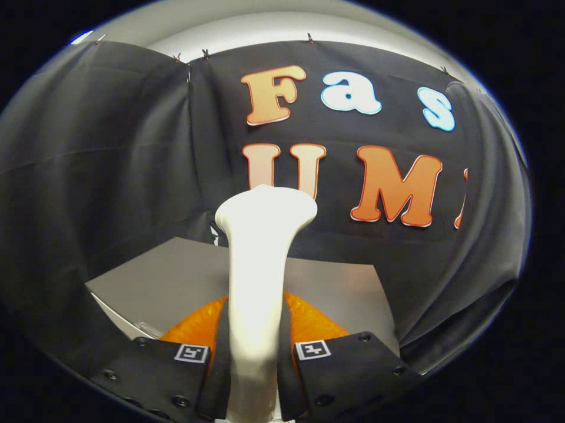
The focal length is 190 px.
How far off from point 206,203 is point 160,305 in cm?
79.6

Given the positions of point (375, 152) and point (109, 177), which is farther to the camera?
point (375, 152)

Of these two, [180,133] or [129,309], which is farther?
[180,133]

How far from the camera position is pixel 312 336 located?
8.2 cm

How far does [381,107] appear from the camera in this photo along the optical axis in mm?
575

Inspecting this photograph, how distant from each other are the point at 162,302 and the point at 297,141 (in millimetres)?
749

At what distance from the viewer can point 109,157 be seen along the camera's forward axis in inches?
16.23

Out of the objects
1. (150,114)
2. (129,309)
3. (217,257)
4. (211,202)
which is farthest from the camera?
(211,202)

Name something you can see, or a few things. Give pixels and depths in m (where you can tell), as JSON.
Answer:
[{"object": "grey table", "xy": [168, 282], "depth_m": 0.265}, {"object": "white garment steamer", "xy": [259, 264]}, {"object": "black cloth wall", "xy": [97, 175], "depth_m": 0.378}]

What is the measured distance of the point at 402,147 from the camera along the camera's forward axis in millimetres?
586

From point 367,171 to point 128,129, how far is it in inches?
35.85

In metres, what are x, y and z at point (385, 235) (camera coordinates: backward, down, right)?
(-0.665, 0.104, 0.410)

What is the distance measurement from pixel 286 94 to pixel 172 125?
53.4 cm

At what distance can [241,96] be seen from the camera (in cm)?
71.5

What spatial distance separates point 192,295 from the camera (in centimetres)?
24.2

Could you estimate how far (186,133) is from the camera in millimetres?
755

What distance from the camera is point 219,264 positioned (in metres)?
0.360

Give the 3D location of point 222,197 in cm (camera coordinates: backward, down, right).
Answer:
(-91.8, -8.1, -30.1)
